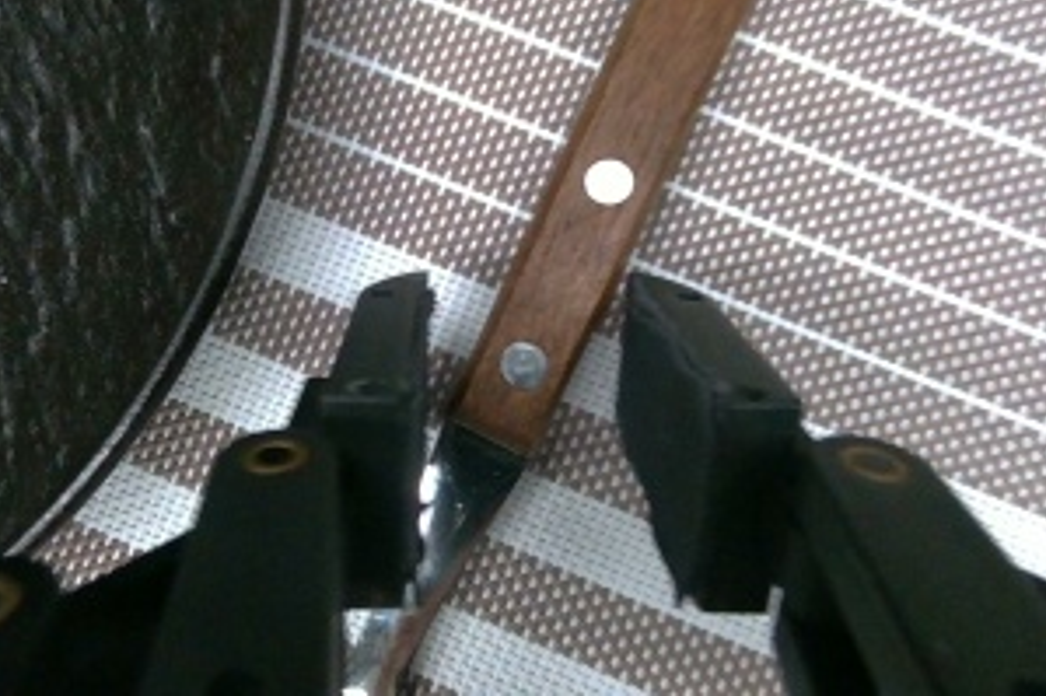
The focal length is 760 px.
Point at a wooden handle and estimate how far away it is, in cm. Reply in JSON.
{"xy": [617, 138], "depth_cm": 10.8}
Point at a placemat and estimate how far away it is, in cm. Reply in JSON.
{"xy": [932, 120], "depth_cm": 11.7}
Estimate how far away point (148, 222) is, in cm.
10.1
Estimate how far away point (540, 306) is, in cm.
9.8
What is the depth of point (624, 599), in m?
0.12
